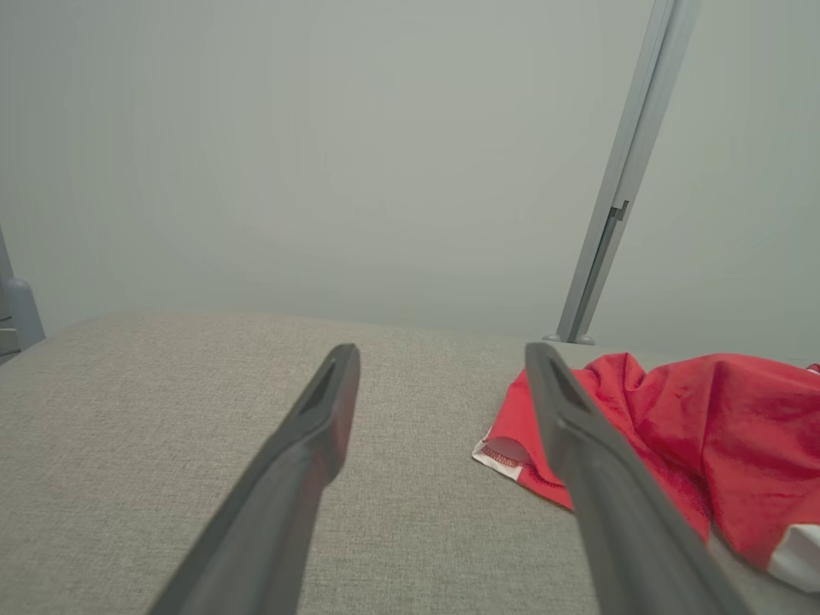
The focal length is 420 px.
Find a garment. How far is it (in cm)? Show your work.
Position in the image: (779, 451)
Opposite edges: (747, 559), (802, 369)
Size in pixels = √((802 - 747)² + (559 - 369)²) = 198 px
True size ≈ 11.6 cm
Depth = focal length · true size / size in pixels = 420 · 11.6 / 198 = 24.6 cm
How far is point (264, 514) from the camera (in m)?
0.062
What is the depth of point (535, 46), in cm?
58.5
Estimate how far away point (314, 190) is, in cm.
64.8
